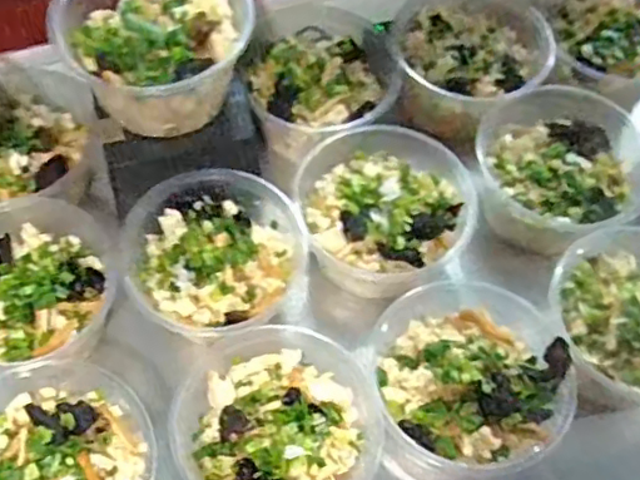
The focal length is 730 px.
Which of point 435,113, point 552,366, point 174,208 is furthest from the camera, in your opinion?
point 435,113

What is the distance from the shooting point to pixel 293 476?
21.88 inches

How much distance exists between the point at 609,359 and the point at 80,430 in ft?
1.485

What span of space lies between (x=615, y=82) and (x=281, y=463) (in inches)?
21.62

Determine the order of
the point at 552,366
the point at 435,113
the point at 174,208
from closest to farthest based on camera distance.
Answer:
the point at 552,366, the point at 174,208, the point at 435,113

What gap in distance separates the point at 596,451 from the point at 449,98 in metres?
0.379

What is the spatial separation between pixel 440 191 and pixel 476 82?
0.154m

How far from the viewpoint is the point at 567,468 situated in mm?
648

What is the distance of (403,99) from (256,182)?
0.242 meters

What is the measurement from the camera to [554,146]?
0.750 metres

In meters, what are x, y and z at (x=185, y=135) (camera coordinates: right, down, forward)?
(-0.125, -0.096, 0.683)

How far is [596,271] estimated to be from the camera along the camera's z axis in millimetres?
701

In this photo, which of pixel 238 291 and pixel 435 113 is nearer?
pixel 238 291

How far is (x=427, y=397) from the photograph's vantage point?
60.8 cm

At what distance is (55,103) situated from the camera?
30.84 inches

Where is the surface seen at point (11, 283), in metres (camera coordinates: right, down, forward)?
(-0.270, 0.038, 0.618)

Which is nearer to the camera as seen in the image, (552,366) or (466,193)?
(552,366)

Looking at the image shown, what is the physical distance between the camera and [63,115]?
2.464 feet

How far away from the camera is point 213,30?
644 mm

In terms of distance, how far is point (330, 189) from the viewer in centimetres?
71.6

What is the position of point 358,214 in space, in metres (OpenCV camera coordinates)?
(0.035, -0.022, 0.688)

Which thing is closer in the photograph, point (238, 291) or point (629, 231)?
point (238, 291)

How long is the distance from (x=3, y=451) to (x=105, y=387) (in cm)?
10.2
